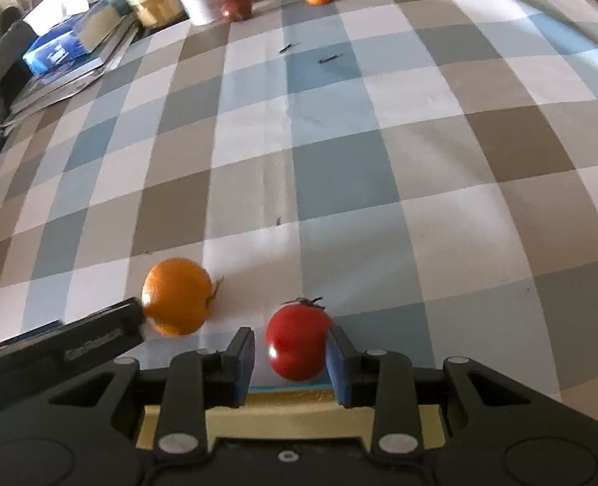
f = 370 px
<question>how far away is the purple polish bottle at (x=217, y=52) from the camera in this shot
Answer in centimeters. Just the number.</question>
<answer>Purple polish bottle not visible.</answer>
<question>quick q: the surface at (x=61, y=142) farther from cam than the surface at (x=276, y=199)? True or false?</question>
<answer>True.</answer>
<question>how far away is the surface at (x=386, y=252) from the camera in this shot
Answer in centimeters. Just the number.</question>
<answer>20.8</answer>
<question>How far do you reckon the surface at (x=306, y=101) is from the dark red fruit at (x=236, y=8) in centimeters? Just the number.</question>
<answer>20.0</answer>
